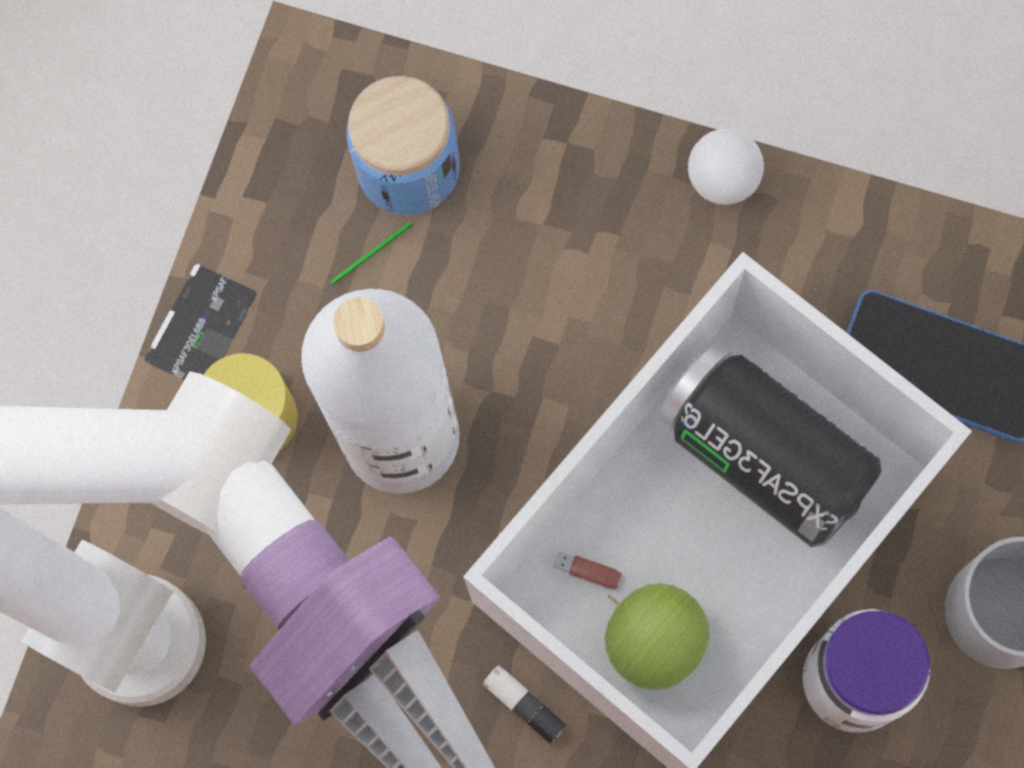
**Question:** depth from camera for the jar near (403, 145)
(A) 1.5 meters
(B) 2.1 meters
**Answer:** A

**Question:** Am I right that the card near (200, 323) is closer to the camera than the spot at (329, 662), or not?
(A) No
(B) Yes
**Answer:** A

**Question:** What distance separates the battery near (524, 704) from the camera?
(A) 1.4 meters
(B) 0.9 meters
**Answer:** A

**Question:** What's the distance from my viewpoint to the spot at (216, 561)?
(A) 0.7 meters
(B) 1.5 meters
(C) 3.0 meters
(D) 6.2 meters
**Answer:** B

